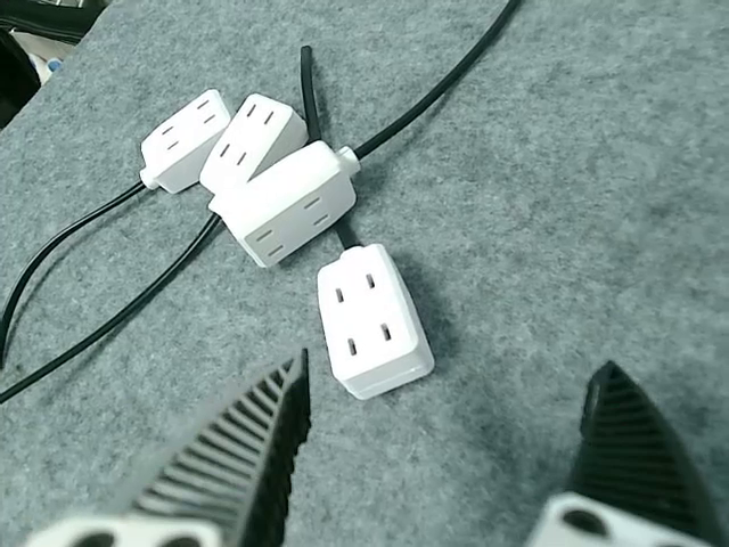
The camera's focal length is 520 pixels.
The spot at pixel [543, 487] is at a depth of 6 in.
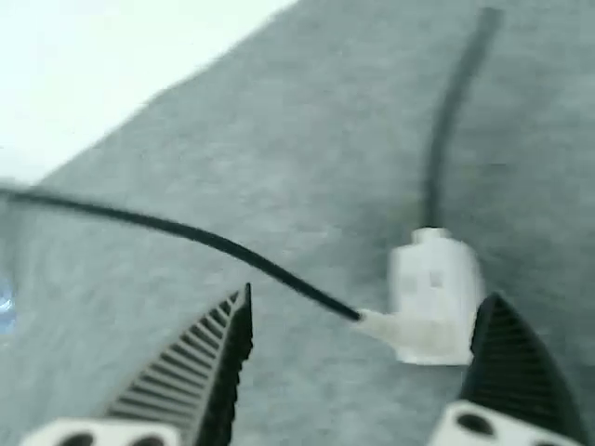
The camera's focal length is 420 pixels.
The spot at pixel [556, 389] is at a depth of 3 in.
